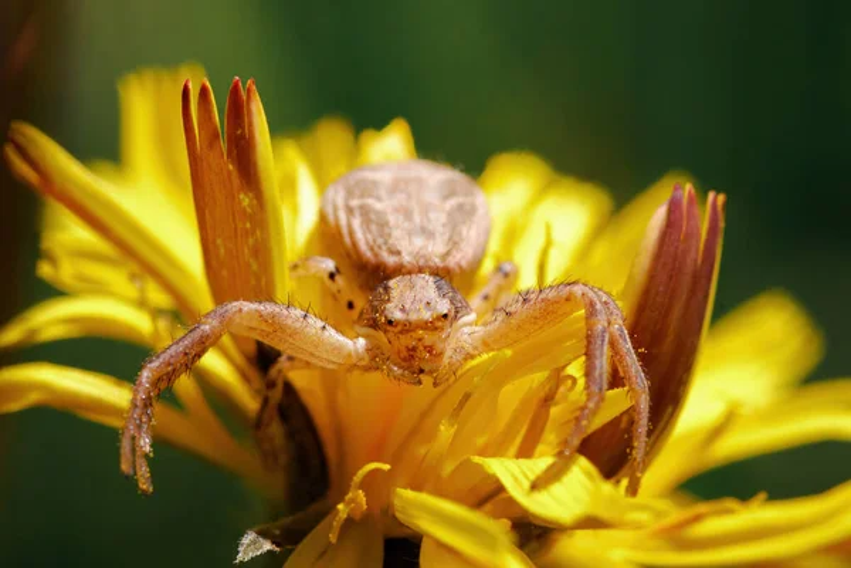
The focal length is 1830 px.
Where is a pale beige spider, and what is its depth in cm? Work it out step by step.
Position in the image: (402, 306)
Edge pixels: (146, 361), (597, 288)
Span in the image = sqrt((597 - 146)^2 + (361 - 288)^2) = 457 px
Physical span ≈ 1.2 cm
Distance = focal length * physical span / span in the image = 1830 * 1.2 / 457 = 4.8 cm
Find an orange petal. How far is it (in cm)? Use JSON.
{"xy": [667, 318], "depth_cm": 4.7}
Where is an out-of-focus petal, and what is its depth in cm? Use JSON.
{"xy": [237, 196], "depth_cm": 4.6}
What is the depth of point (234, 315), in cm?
4.7
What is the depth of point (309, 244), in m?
0.057
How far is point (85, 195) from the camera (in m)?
0.052
